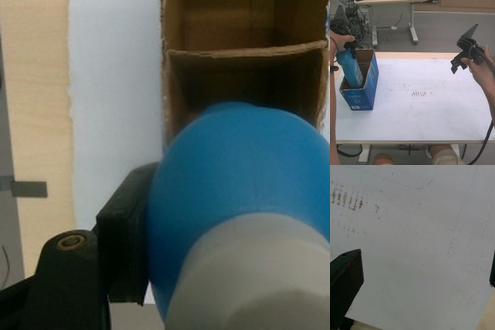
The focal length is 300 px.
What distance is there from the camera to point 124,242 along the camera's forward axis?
0.247 ft

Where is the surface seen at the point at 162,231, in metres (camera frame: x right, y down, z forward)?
(0.000, 0.017, 0.076)

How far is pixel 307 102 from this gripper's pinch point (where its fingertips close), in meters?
0.119

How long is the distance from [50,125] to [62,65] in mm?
77

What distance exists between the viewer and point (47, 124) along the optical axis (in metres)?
0.405

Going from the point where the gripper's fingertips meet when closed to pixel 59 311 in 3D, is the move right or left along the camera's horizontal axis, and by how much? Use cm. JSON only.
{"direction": "left", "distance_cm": 4.5}

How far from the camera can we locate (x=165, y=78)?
0.184m

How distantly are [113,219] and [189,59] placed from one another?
15.4 cm

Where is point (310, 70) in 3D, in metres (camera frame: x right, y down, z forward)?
(0.097, -0.063, 0.187)

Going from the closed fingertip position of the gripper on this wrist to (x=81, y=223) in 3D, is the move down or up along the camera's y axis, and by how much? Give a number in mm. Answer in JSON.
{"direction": "down", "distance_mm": 70}

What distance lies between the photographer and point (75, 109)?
38.3cm

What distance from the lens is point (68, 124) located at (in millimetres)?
399

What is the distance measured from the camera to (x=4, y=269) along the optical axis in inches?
52.10

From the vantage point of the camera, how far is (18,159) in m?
0.422

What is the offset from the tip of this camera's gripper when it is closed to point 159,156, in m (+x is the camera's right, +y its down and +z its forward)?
(-0.032, -0.019, 0.262)

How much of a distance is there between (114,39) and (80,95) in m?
0.078

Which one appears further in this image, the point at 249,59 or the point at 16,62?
the point at 16,62

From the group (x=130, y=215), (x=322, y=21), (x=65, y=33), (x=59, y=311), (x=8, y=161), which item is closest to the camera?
(x=59, y=311)

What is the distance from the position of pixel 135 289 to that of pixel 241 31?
312 millimetres

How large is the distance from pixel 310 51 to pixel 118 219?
163mm

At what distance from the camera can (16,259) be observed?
1.309m

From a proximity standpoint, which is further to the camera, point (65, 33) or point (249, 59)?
point (65, 33)

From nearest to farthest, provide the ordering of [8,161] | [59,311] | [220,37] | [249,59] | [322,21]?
1. [59,311]
2. [322,21]
3. [249,59]
4. [220,37]
5. [8,161]

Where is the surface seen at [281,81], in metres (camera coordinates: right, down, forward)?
(0.110, -0.080, 0.271)

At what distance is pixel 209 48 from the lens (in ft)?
1.077

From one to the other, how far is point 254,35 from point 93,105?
0.205 meters
